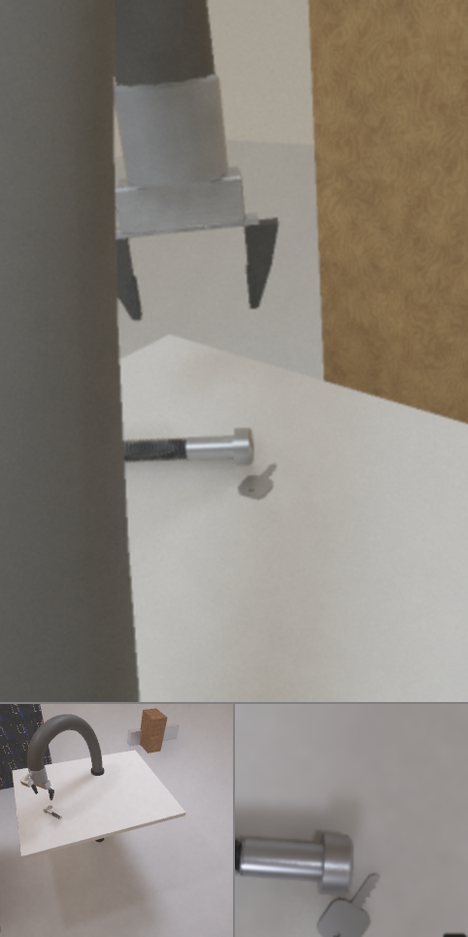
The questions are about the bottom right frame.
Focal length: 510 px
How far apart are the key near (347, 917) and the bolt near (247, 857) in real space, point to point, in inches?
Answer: 2.8in
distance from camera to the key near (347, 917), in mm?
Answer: 281mm
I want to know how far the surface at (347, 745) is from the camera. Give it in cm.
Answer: 26.2cm
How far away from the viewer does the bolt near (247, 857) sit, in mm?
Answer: 243mm
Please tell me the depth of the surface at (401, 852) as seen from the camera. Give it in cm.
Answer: 28.0cm
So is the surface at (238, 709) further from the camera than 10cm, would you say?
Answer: yes
